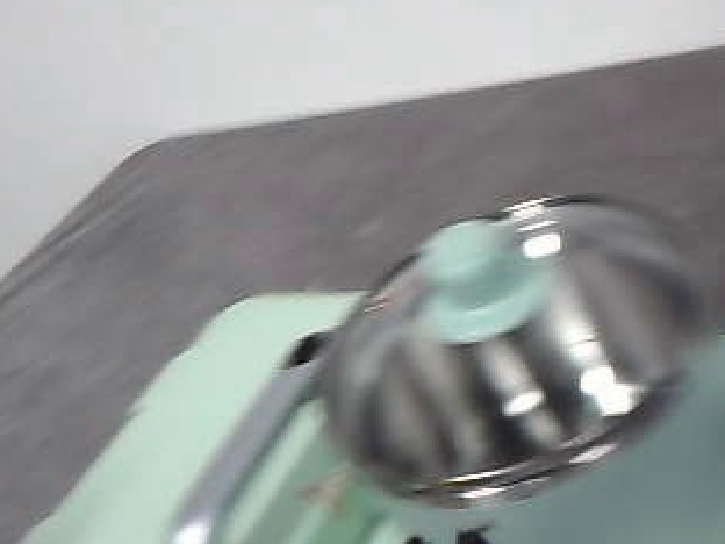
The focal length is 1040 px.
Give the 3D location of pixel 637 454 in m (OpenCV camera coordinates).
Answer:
(0.090, 0.060, 0.336)

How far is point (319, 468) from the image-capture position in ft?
1.527

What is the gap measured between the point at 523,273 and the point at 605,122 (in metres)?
0.434

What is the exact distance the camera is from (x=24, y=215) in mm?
1377

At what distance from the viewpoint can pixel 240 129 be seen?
1.100m

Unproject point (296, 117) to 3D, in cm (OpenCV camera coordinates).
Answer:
(-6.5, -15.3, 105.5)

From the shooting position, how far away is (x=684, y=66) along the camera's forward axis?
0.793m

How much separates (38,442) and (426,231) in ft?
1.053

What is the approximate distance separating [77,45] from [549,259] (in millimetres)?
844

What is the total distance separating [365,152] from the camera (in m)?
0.927

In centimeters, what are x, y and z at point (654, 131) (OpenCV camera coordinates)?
(20.7, -10.0, 73.8)

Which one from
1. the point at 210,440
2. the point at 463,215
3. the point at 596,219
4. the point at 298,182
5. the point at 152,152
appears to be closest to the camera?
the point at 596,219

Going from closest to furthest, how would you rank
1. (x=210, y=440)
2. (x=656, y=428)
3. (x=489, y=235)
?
(x=656, y=428)
(x=489, y=235)
(x=210, y=440)

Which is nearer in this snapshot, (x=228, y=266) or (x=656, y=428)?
(x=656, y=428)

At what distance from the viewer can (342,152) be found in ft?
3.107

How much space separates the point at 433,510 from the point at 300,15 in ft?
2.279

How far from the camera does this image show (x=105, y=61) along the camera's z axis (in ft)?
3.682

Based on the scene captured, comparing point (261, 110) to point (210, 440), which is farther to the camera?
point (261, 110)

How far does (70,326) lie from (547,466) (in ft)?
2.130

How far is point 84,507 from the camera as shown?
20.64 inches

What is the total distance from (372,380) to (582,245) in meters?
0.098

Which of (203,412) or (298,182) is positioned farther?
(298,182)

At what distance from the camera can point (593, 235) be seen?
412 mm
